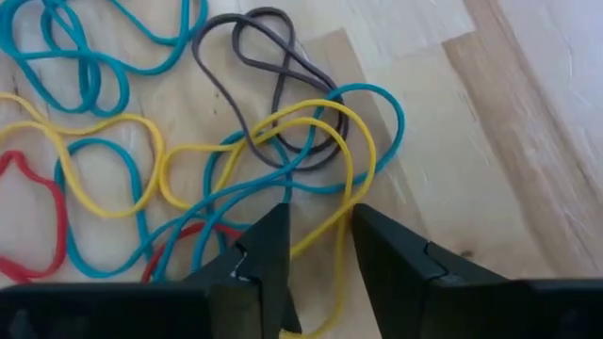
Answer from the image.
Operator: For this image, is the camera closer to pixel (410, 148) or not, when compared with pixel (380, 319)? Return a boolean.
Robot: False
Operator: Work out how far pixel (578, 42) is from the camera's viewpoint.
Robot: 10.5 cm
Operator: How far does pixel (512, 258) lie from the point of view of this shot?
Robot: 10.2 cm
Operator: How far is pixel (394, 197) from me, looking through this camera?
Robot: 10.9 cm
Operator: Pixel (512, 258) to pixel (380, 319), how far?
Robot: 5.3 cm
